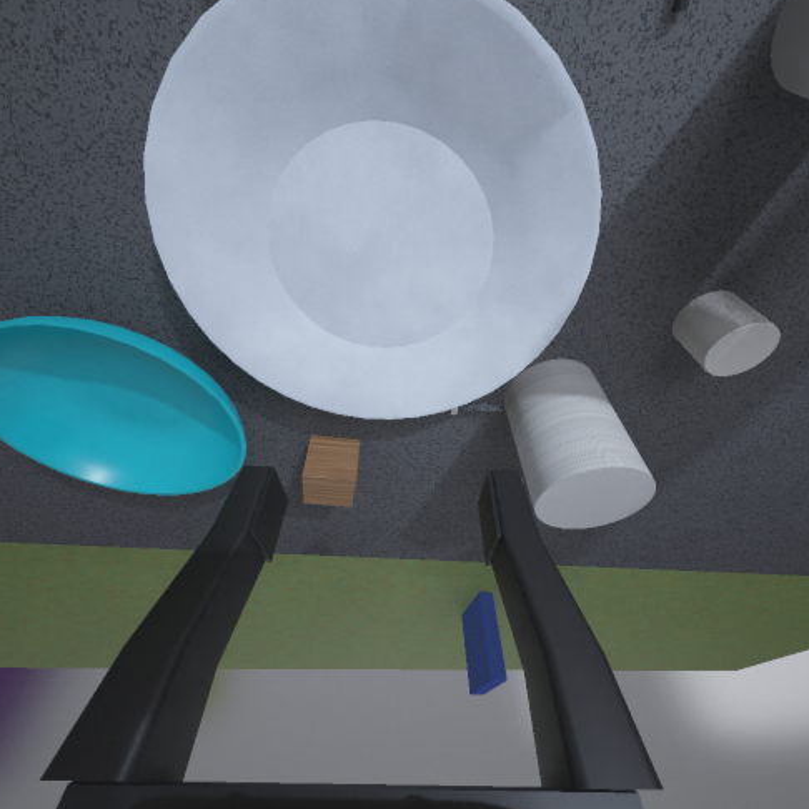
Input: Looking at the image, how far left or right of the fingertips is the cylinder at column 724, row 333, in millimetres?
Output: My estimate is 172 millimetres right.
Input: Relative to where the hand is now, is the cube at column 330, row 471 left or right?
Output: The answer is left.
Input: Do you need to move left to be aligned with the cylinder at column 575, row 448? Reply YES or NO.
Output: NO
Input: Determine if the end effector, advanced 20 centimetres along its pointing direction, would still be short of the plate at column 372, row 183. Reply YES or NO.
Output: NO
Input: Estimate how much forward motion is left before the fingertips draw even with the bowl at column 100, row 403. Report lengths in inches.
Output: 4.2 inches forward.
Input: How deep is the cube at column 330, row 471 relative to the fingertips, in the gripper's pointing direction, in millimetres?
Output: Looks like 82 millimetres.
